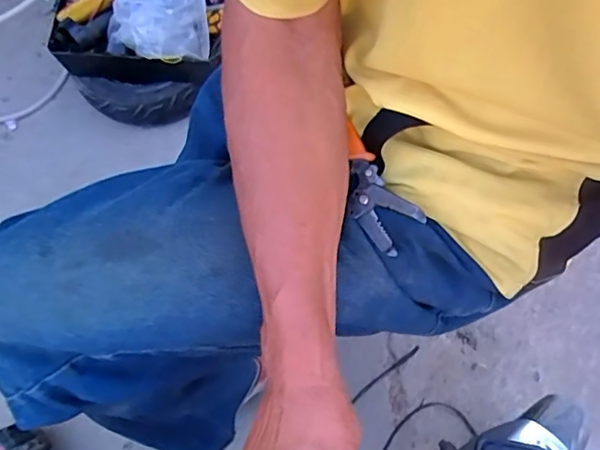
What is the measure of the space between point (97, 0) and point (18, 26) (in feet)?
0.946

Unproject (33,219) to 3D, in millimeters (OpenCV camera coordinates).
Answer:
(-207, -4, 431)

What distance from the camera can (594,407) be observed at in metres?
0.928

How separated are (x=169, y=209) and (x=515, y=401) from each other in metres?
0.781

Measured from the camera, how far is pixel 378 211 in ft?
1.351

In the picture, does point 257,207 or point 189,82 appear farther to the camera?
point 189,82

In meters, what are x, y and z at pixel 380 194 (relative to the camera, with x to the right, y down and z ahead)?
(0.062, -0.023, 0.410)

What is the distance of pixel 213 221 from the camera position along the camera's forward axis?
424mm

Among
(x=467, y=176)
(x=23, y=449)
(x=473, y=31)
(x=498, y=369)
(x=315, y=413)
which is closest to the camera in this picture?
(x=473, y=31)

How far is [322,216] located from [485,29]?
0.522 ft

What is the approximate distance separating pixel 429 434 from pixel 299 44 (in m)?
0.770

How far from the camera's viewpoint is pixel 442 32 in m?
0.292

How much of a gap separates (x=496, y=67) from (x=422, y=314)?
216 mm

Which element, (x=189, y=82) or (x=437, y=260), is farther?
(x=189, y=82)

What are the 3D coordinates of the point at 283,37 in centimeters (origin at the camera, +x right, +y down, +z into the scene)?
(-1.0, -12.6, 36.9)

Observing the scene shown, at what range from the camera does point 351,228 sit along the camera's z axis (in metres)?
0.413

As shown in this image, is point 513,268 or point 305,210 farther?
point 513,268

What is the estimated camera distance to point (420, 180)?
1.331 feet

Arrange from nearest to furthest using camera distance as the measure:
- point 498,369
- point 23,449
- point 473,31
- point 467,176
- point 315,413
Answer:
point 473,31, point 315,413, point 467,176, point 23,449, point 498,369

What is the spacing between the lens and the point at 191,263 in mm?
407

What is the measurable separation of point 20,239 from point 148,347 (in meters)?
0.125

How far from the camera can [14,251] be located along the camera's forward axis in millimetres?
403

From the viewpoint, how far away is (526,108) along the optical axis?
314 millimetres
